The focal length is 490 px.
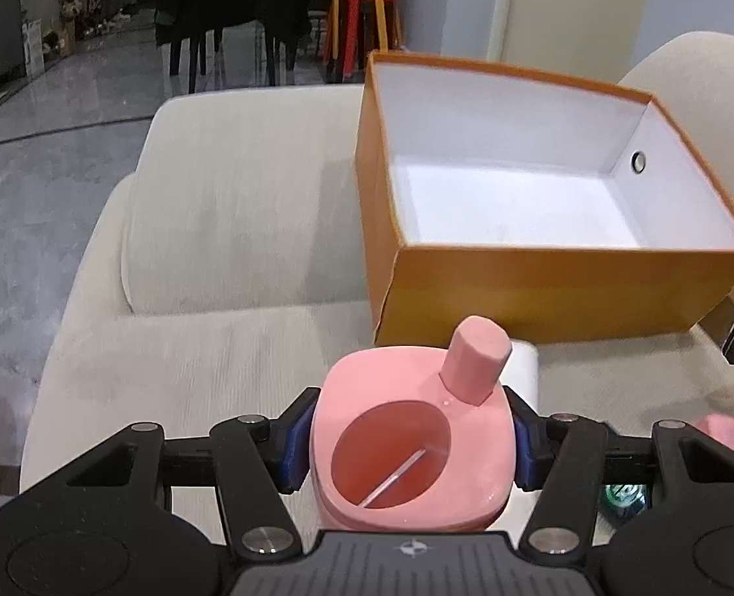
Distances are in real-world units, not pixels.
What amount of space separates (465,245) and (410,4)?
88.41 inches

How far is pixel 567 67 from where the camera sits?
1.860 metres

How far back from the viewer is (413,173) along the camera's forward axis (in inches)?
17.88

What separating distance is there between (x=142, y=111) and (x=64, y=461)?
203.2cm

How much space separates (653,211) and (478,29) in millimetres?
1627

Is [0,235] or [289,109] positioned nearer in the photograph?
[289,109]

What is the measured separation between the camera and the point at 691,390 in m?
0.324

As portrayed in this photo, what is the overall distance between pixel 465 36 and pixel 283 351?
5.936 feet

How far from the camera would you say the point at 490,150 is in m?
0.463

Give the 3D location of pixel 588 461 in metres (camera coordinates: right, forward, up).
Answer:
(0.041, 0.081, -0.031)

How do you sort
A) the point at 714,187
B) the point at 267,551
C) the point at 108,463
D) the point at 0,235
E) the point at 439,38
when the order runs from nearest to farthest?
the point at 267,551
the point at 108,463
the point at 714,187
the point at 0,235
the point at 439,38

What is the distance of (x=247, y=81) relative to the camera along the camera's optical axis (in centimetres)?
221.5

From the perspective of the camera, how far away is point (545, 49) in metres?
1.792

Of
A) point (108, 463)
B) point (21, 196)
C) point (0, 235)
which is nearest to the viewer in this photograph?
point (108, 463)

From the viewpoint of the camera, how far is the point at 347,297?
423 millimetres

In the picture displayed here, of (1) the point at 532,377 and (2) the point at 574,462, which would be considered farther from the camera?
(1) the point at 532,377

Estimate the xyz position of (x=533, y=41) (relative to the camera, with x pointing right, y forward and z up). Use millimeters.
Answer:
(678, 1764, 1080)

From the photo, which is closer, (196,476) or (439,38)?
(196,476)

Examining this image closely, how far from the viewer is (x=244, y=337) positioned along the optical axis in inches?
14.06

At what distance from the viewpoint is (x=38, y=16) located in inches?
107.83

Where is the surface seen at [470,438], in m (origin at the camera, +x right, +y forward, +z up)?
(0.024, 0.110, -0.033)

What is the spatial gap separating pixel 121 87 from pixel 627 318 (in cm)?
264.8

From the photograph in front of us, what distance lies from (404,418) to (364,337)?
244 millimetres
